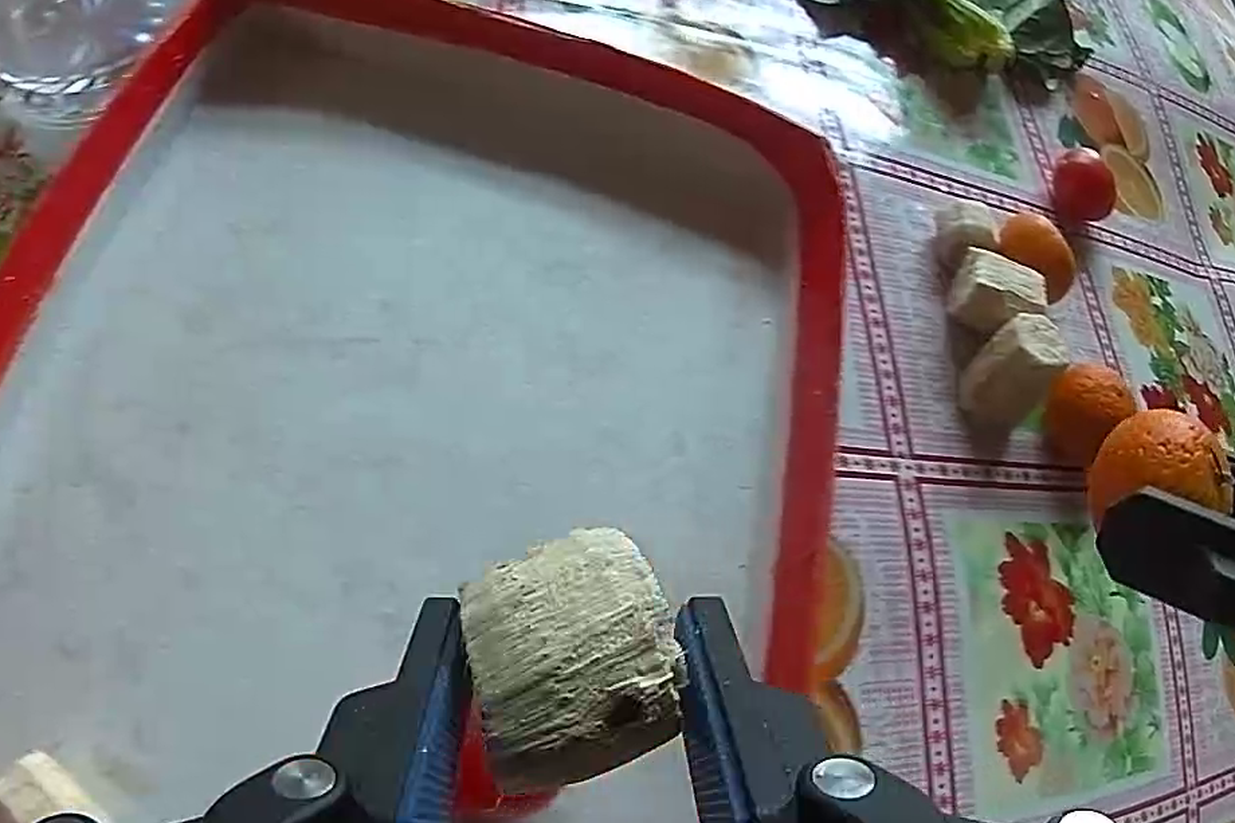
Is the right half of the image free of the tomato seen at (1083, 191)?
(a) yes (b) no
b
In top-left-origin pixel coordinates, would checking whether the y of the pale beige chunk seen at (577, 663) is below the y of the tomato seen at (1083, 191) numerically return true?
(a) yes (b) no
b
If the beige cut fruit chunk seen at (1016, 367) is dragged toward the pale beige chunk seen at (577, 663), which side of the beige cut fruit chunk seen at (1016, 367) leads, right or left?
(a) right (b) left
b
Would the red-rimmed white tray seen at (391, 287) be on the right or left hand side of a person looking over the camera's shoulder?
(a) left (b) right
a
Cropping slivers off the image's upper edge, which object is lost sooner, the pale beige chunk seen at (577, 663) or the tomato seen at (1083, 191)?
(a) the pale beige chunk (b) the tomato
b
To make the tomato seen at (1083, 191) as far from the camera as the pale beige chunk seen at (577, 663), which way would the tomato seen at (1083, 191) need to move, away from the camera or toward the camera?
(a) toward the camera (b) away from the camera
a
